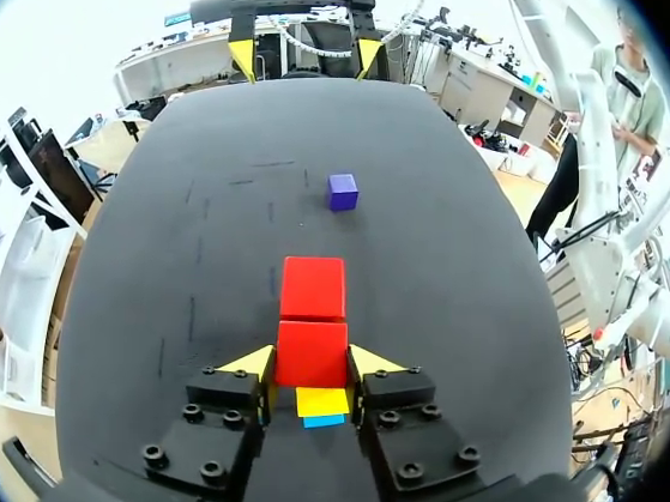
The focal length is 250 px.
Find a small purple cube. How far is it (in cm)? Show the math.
Location: (342, 187)
Edges: (343, 174), (343, 210)
Apparent size = 210 - 174 = 36 px
Real size: about 4.3 cm
Depth = focal length * real size / apparent size = 250 * 4.3 / 36 = 29.9 cm
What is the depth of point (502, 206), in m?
0.317
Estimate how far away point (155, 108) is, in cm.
177.6
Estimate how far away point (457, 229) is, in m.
0.289
